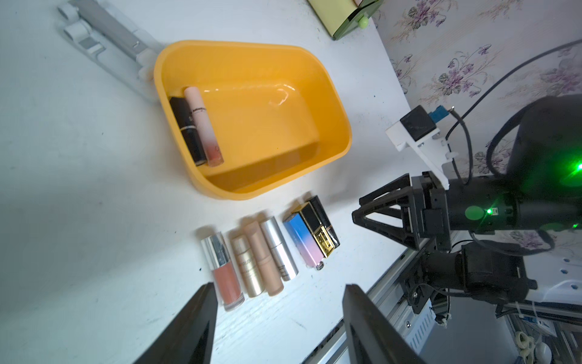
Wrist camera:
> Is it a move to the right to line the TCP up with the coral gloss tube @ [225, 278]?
No
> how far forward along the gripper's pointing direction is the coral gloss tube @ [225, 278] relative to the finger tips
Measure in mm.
About 84 millimetres
